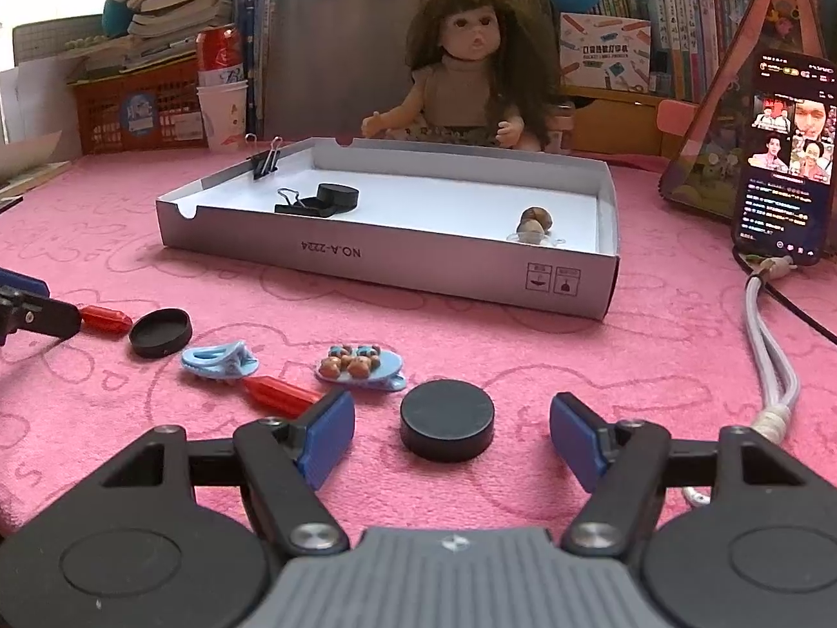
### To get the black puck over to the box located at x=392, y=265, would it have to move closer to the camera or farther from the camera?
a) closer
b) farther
b)

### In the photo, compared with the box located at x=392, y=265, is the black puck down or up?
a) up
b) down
b)

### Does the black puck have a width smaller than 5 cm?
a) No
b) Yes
b)

